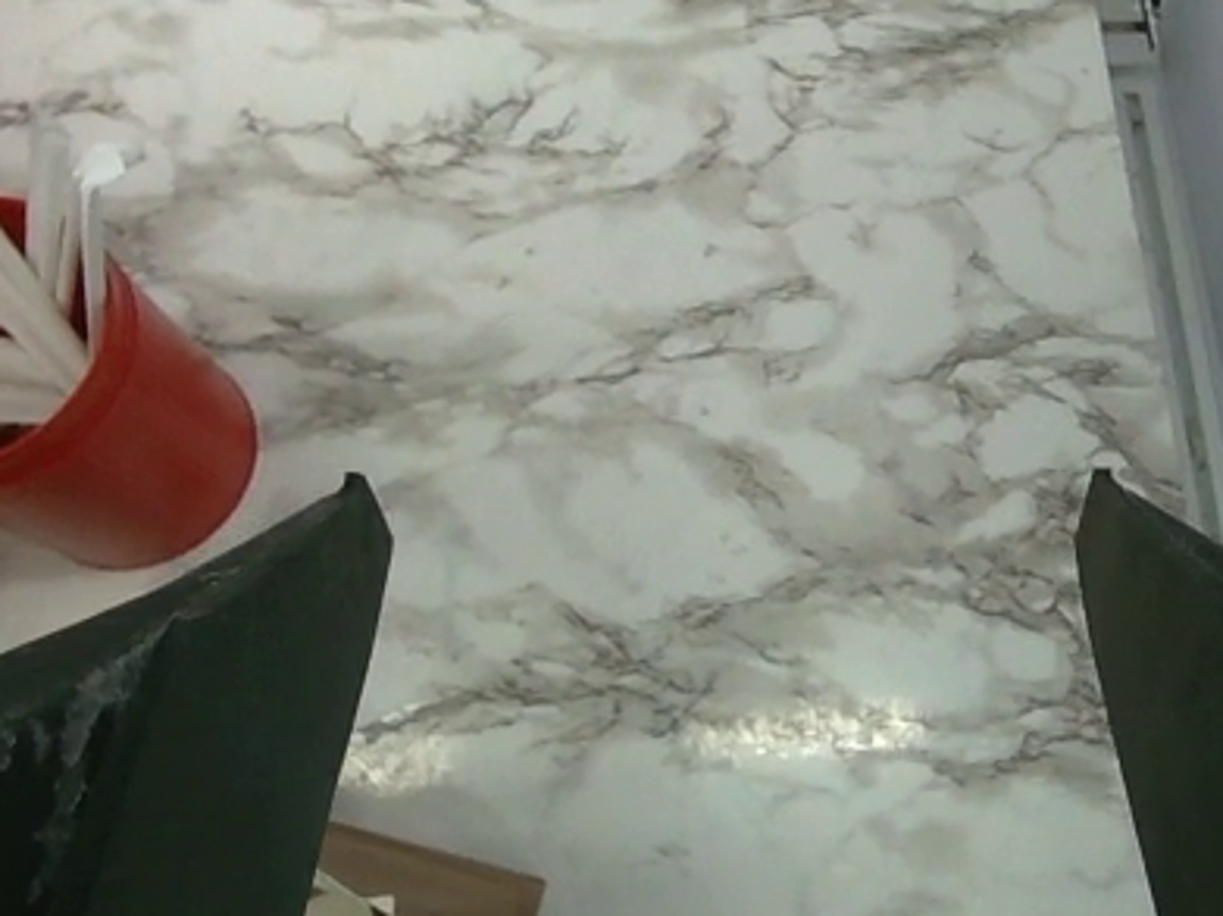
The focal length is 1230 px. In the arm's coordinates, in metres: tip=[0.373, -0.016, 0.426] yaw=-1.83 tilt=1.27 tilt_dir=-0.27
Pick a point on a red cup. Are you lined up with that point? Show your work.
Red cup: at (139, 464)
Where the gripper would land if lowered vertically: (718, 775)
Offset right in the picture: about -0.226 m
Offset up in the picture: about 0.109 m
Picture right, in the arm's axes = (cos(yaw), sin(yaw)) = (cos(-1.83), sin(-1.83)) = (-0.256, -0.967)
Picture up, in the arm's axes = (-sin(yaw), cos(yaw)) = (0.967, -0.256)
Move = offset right * picture right + offset up * picture up = -0.226 * (-0.256, -0.967) + 0.109 * (0.967, -0.256) = (0.163, 0.191) m
New position = tip + move = (0.373, -0.016) + (0.163, 0.191) = (0.536, 0.175) m
Length of the move = sqrt(0.163^2 + 0.191^2) = 0.251 m
Lined up (within 0.02 m)? 0.251 >= 0.02, so no
